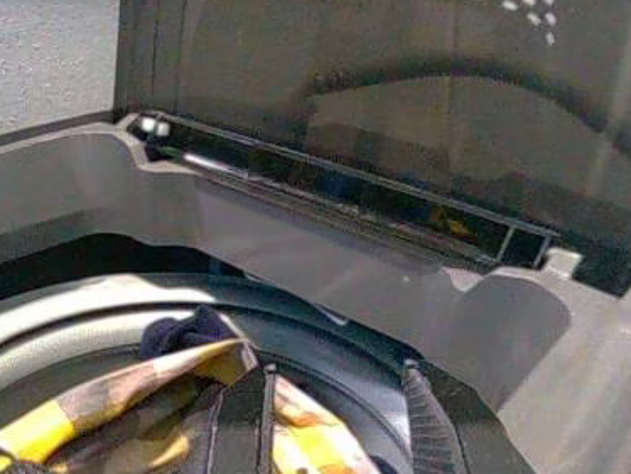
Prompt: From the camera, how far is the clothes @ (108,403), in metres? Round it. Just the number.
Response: 0.46

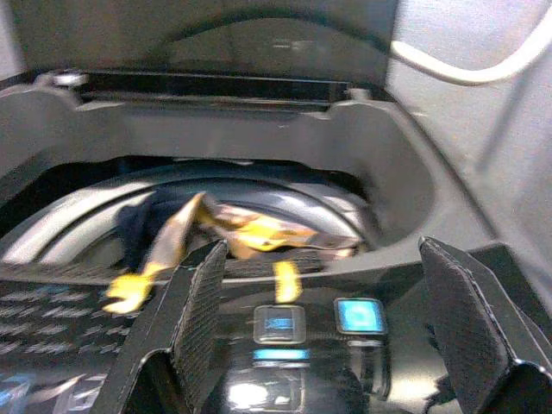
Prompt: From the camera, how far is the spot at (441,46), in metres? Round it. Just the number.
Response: 0.53

